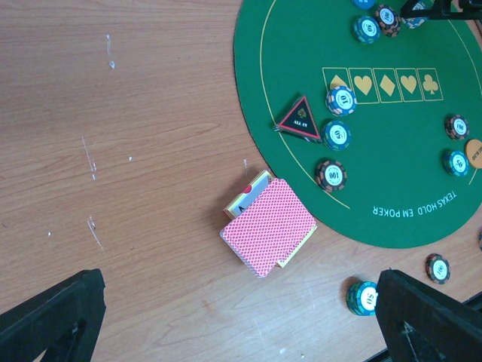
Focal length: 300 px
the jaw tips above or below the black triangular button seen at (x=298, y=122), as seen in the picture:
below
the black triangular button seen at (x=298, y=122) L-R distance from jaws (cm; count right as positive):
7
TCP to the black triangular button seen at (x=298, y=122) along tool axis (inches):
12
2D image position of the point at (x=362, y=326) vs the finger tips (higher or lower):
lower
